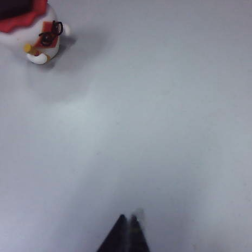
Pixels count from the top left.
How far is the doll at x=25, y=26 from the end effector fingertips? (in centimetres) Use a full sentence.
Distance from the claw tips to the doll at x=25, y=26 is estimated at 17.2 centimetres.
